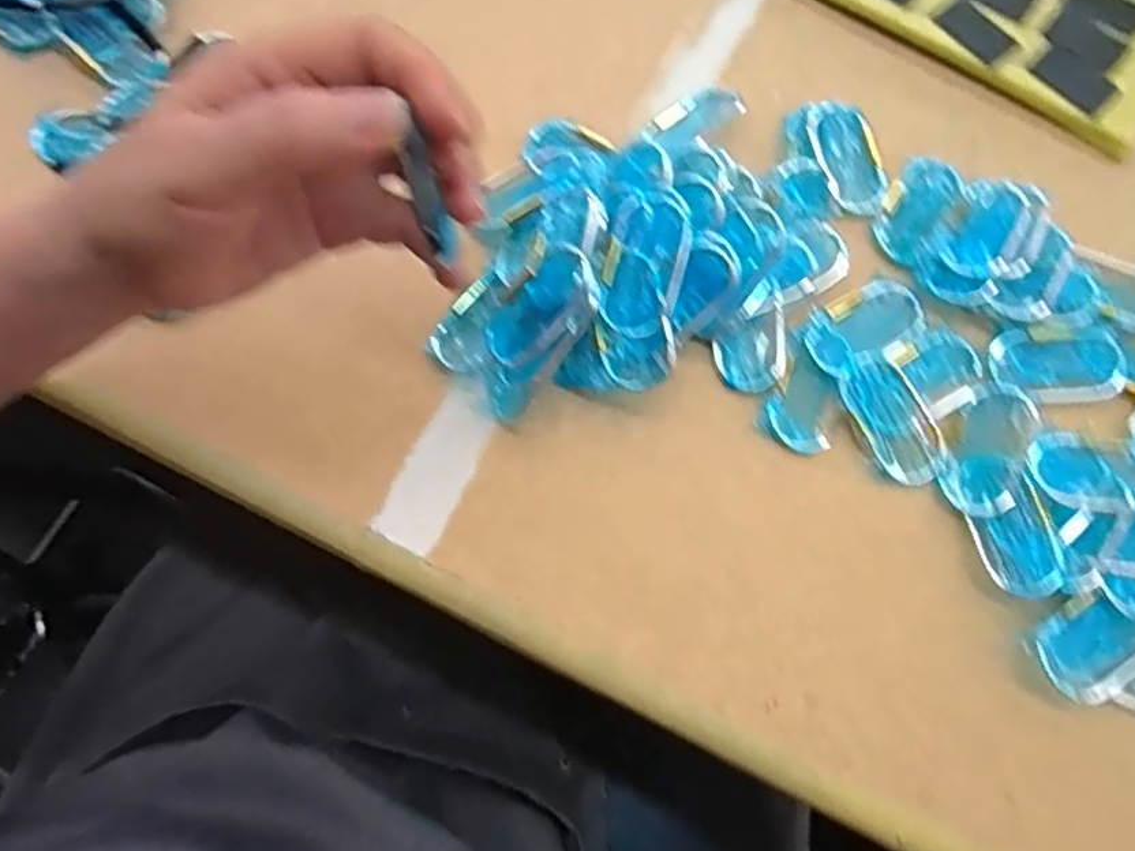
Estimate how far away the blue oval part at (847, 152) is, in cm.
38.7
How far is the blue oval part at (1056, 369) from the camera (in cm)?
35.5
